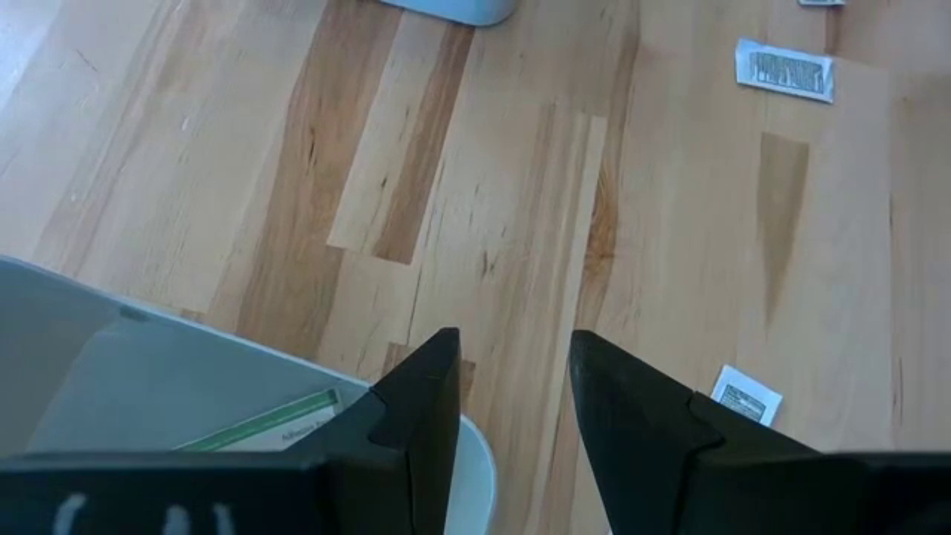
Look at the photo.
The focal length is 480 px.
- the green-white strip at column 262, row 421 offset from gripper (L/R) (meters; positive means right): -0.110
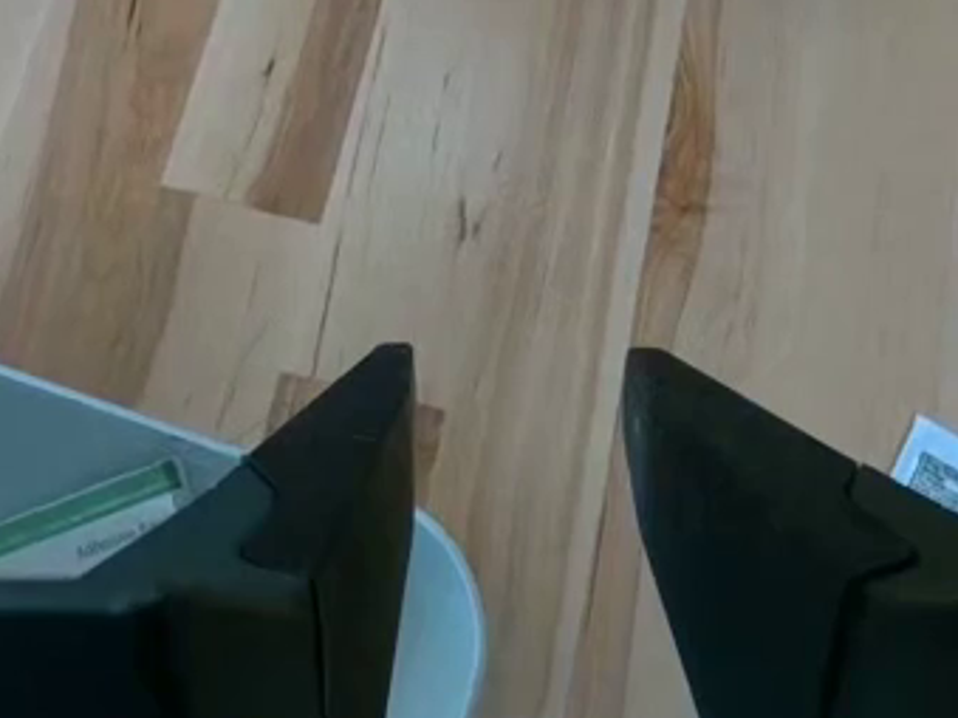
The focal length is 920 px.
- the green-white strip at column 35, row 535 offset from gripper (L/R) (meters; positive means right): -0.108
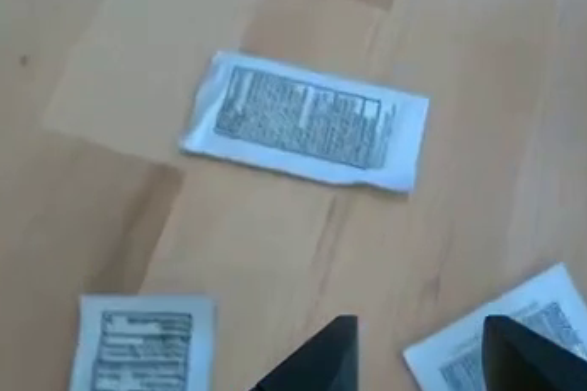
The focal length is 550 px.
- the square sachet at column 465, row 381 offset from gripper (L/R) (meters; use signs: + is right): +0.012
